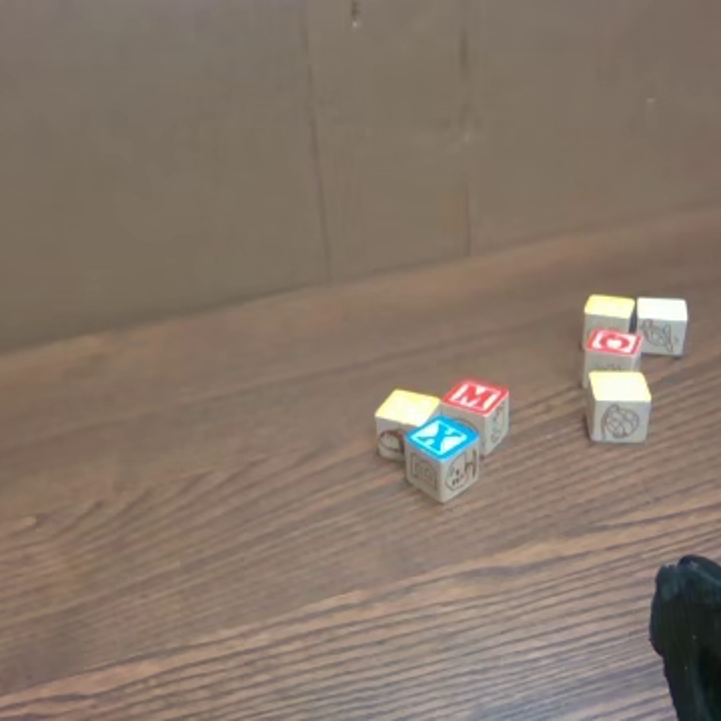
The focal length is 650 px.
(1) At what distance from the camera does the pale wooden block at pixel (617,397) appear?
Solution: Approximately 362mm
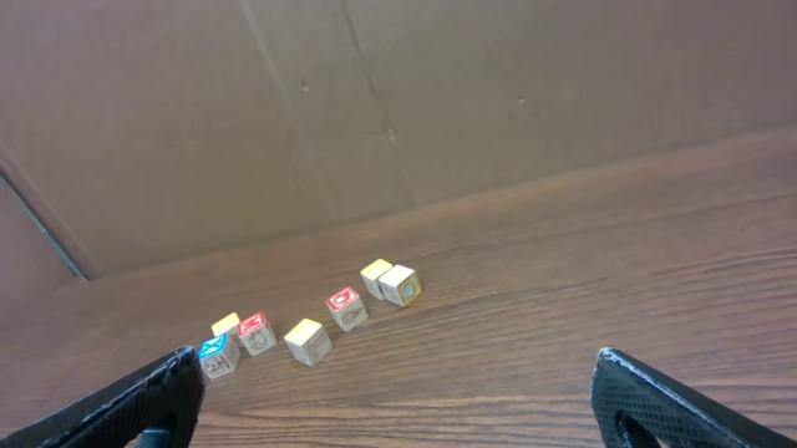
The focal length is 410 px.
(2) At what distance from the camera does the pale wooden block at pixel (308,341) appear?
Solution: Approximately 388mm
